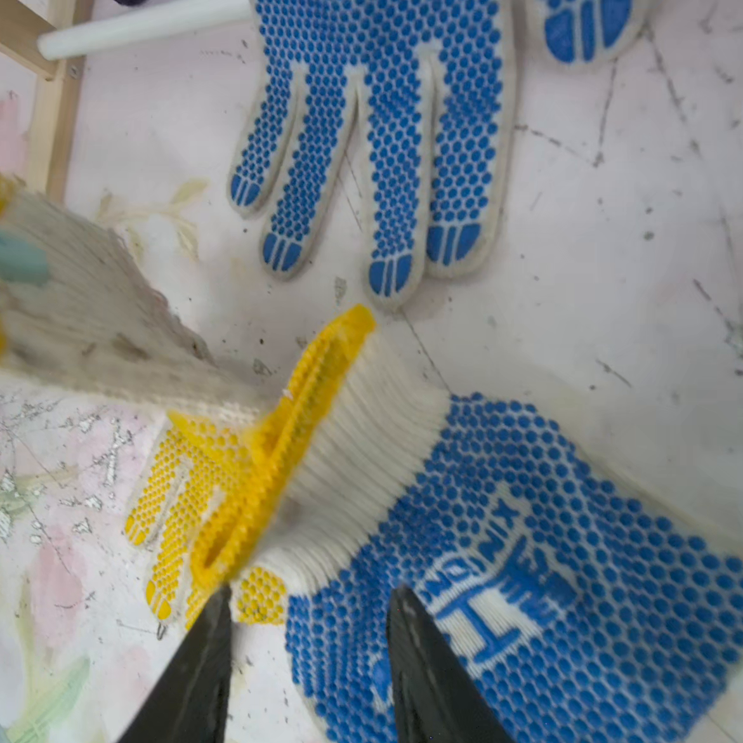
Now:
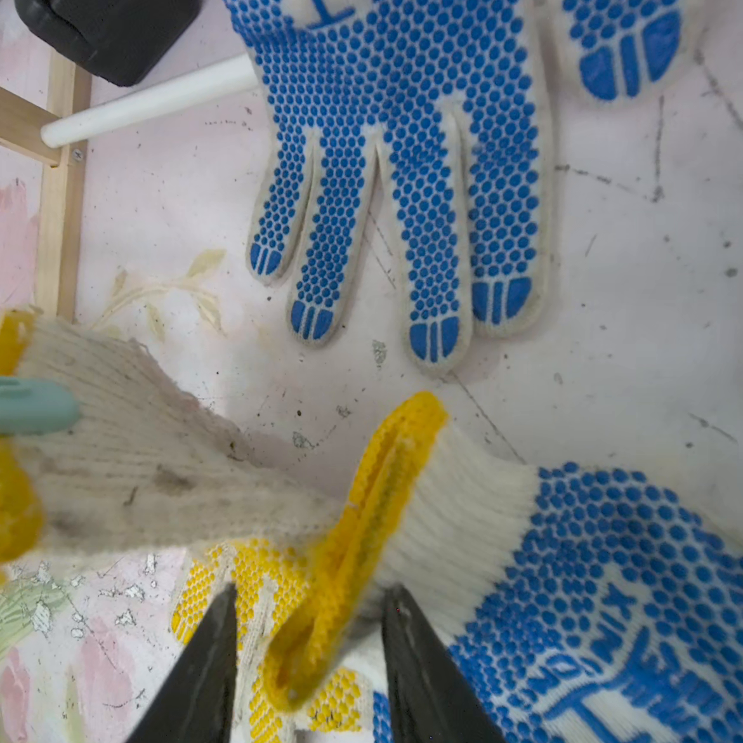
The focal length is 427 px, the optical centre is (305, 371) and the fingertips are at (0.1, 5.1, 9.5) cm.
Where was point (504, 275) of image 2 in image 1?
[458, 221]
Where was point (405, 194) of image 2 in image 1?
[378, 136]
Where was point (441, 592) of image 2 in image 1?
[361, 489]
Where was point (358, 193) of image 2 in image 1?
[336, 133]
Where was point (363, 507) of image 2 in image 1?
[299, 395]
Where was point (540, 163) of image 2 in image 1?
[501, 117]
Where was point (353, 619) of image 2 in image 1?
[283, 496]
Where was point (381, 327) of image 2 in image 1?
[344, 265]
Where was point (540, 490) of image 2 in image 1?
[450, 410]
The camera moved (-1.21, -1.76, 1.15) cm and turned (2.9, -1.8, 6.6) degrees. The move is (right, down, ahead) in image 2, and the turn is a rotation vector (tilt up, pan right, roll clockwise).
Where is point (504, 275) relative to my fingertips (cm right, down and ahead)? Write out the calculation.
Same point in image 1: (458, 221)
Lens distortion: small
Corrected for the turn = (458, 221) rotated by (-2.9, 1.8, -6.6) degrees = (453, 226)
Disparity in x = 453 - 504 = -51 px
Pixels from centre = 453 - 305 = 148 px
Depth = (focal length * move right - pixels from centre * move ahead) / disparity = (427 * (-1.21) - 148 * 1.15) / (-51) = (-516.67 - 170.2) / (-51) = -686.87 / (-51) = 13.5 cm
Right of the camera ~ 6.3 cm
Down from the camera ~ -2.8 cm
From the fingertips = (right, down, depth) - fingertips = (6.3, -2.8, 13.5) - (0.1, 5.1, 9.5) = (6.2, -7.9, 4.0) cm
Is that point where the fingertips would close? no
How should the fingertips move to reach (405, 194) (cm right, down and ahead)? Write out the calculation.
Same point in image 1: (378, 136)
Lens distortion: small
Corrected for the turn = (378, 136) rotated by (-2.9, 1.8, -6.6) degrees = (364, 155)
Disparity in x = 364 - 405 = -41 px
Pixels from centre = 364 - 305 = 59 px
Depth = (focal length * move right - pixels from centre * move ahead) / disparity = (427 * (-1.21) - 59 * 1.15) / (-41) = (-516.67 - 67.85) / (-41) = -584.52 / (-41) = 14.3 cm
Right of the camera ~ 3.4 cm
Down from the camera ~ -5.5 cm
From the fingertips = (right, down, depth) - fingertips = (3.4, -5.5, 14.3) - (0.1, 5.1, 9.5) = (3.3, -10.6, 4.8) cm
Is that point where the fingertips would close? no
